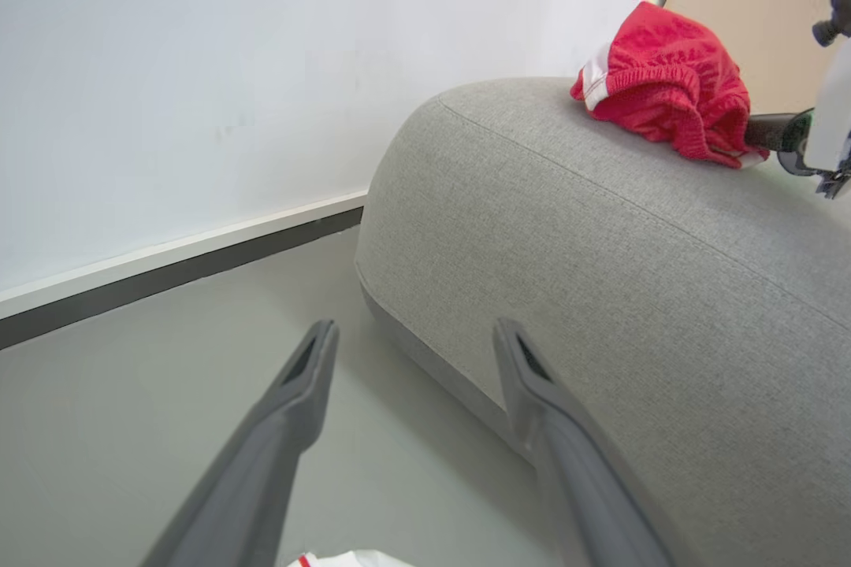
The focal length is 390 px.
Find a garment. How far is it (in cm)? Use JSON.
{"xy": [659, 85], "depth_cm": 27.8}
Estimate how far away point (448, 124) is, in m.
0.340
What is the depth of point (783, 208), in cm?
27.1
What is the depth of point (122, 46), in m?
0.332
